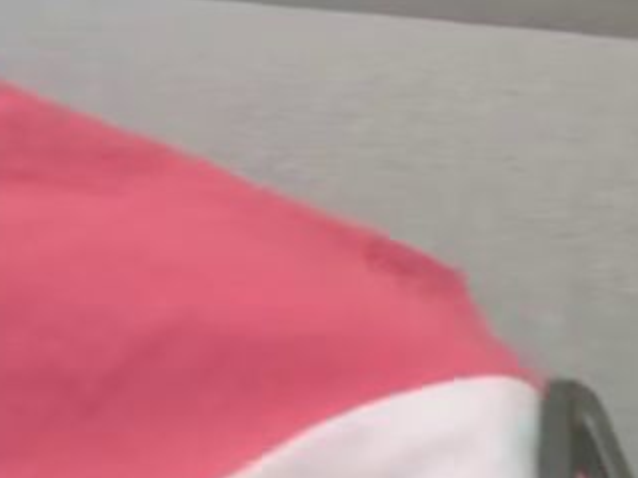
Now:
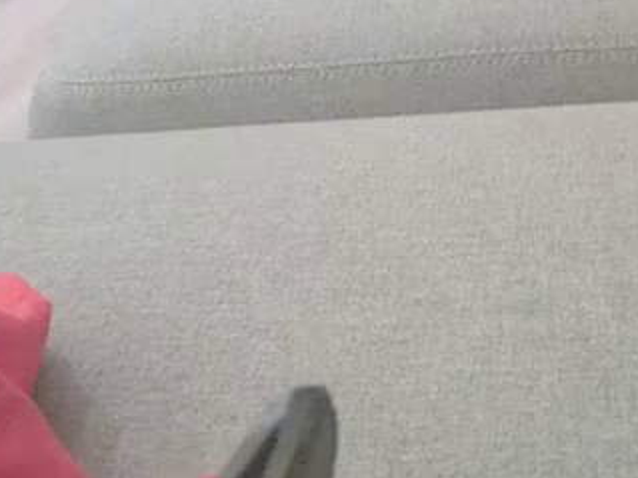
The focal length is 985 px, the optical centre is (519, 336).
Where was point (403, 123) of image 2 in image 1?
[345, 22]
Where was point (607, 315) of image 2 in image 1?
[557, 324]
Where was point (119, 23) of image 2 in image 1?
out of view
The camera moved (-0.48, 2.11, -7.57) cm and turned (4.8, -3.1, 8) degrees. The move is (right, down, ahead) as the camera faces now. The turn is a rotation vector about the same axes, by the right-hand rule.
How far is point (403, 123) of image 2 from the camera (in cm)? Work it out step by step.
Same point in image 1: (345, 22)
Lens distortion: small
Without the rotation = (345, 22) rotated by (-4.8, 3.1, -8) degrees = (368, 135)
Parallax in x = 368 - 403 = -35 px
Pixels from centre = 368 - 519 = -151 px
Depth = (focal length * move right - pixels from centre * move ahead) / parallax = (985 * (-0.48) - (-151) * (-7.57)) / (-35) = (-472.8 - 1143.07) / (-35) = -1615.87 / (-35) = 46.2 cm
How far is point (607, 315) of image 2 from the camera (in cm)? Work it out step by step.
Same point in image 1: (557, 324)
Lens distortion: small
Without the rotation = (557, 324) rotated by (-4.8, 3.1, -8) degrees = (614, 398)
Parallax in y = 398 - 315 = 83 px
Pixels from centre = 398 - 336 = 62 px
Depth = (focal length * move down - pixels from centre * move ahead) / parallax = (985 * 2.11 - 62 * (-7.57)) / 83 = (2078.35 - (-469.34)) / 83 = 2547.69 / 83 = 30.7 cm
